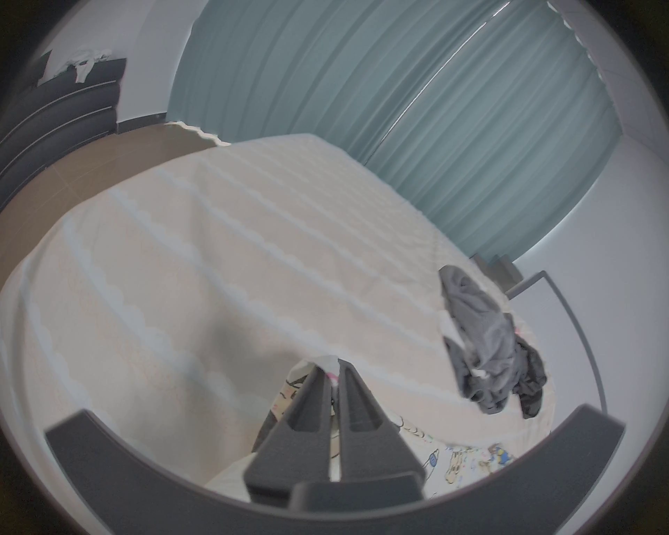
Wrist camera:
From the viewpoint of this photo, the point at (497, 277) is 1.39 m away.
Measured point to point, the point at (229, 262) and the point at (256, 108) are 1.36 m apart.
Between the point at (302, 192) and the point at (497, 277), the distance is 1.99 m.
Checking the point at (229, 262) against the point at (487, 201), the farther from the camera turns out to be the point at (487, 201).
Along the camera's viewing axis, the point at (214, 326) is 0.12 m out.
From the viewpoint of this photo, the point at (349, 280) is 0.25 m away.
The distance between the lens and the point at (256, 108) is 0.91 m.
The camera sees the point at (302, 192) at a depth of 0.33 m.
